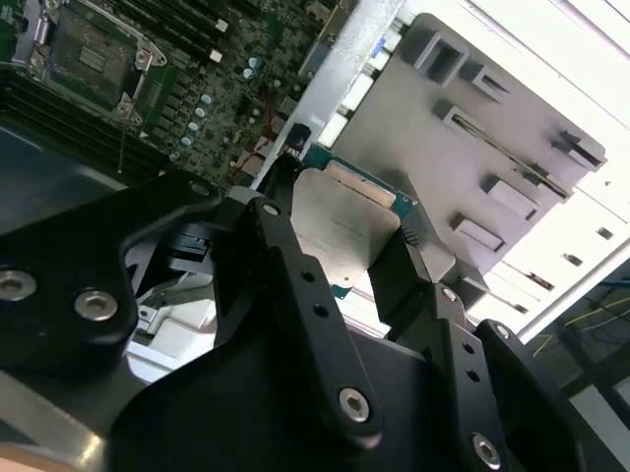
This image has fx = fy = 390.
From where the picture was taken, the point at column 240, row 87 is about 32.1 cm away.
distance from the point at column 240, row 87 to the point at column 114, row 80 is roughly 10.3 cm
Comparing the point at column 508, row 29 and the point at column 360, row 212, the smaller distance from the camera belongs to the point at column 360, row 212.
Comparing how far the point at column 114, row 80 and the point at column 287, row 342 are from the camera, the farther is the point at column 114, row 80.
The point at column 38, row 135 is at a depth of 33.9 cm.
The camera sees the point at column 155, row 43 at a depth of 30.4 cm.
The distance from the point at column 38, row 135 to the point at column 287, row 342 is 37.0 cm.
